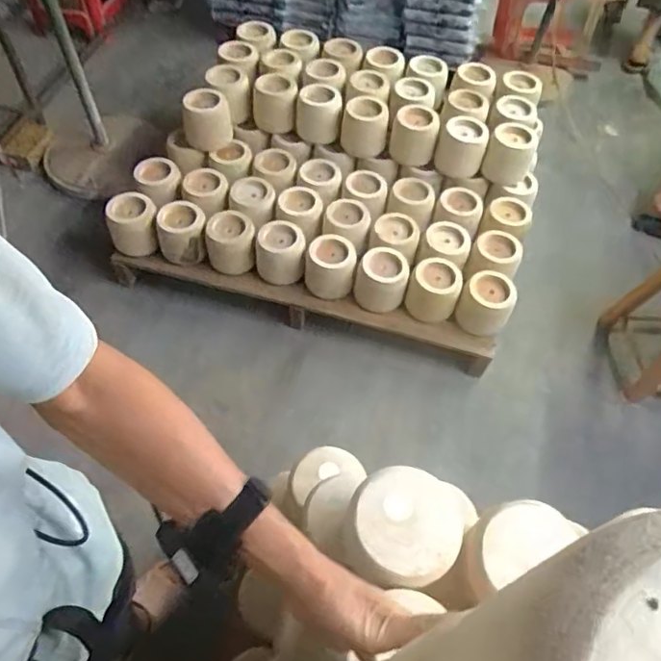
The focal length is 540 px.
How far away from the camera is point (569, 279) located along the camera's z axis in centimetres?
167.4

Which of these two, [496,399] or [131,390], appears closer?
[131,390]

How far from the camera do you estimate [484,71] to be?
176.1 centimetres

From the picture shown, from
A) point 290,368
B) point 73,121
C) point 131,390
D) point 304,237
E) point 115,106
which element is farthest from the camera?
point 115,106

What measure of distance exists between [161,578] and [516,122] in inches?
61.99

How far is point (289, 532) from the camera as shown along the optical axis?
0.398 m

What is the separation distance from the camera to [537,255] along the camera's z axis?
5.697 ft

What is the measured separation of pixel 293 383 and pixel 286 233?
461 millimetres

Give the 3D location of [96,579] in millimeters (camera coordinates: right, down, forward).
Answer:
(-238, 254, 547)

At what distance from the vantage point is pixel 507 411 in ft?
4.824

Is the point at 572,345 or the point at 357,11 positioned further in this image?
the point at 357,11

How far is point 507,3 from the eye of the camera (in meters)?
2.446

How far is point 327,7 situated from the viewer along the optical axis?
2249mm

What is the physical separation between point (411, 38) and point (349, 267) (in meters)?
1.415

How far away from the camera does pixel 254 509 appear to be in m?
0.392

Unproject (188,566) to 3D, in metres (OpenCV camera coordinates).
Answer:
(-0.110, 0.182, 0.415)

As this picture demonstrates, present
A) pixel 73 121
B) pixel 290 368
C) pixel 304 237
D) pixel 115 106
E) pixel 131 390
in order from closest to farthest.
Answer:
pixel 131 390, pixel 304 237, pixel 290 368, pixel 73 121, pixel 115 106

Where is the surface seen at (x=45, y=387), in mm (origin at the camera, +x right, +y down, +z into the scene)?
(-180, 36, 338)

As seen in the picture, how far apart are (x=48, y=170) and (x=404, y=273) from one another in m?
1.330

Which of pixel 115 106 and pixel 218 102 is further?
pixel 115 106

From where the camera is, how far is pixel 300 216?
1.518m

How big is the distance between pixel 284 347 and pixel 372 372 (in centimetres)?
28.8

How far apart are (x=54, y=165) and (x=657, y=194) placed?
2.140 m
